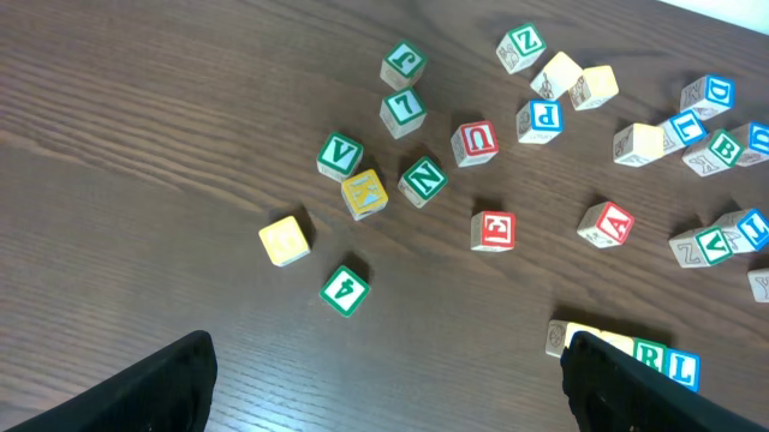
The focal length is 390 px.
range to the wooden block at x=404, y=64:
35 centimetres
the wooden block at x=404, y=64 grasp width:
3 centimetres
